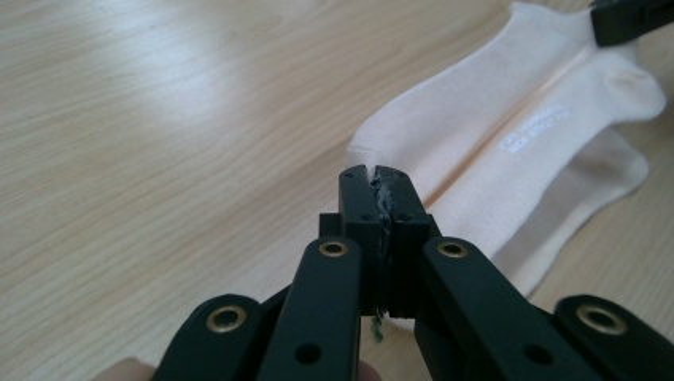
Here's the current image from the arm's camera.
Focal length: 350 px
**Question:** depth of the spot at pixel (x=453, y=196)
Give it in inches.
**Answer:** 4.7 inches

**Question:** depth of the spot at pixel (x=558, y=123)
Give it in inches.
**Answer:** 5.7 inches

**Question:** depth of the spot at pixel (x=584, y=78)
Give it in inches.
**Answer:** 6.5 inches

